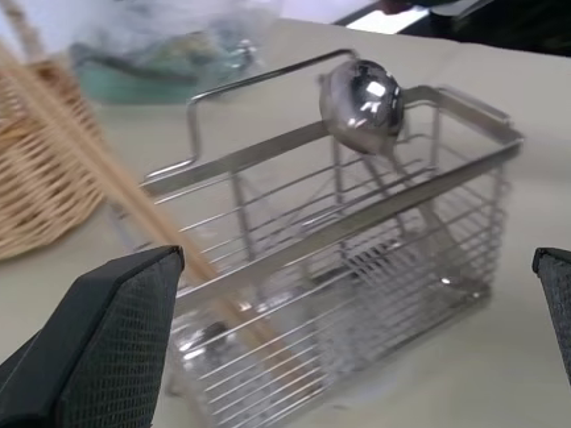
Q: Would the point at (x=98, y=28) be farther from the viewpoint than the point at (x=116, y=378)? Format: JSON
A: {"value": true}
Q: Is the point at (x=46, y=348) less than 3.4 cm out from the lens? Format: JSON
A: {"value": false}
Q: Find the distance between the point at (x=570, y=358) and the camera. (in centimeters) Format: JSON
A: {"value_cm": 8.9}
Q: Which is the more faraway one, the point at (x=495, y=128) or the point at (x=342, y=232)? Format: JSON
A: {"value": "point at (x=495, y=128)"}
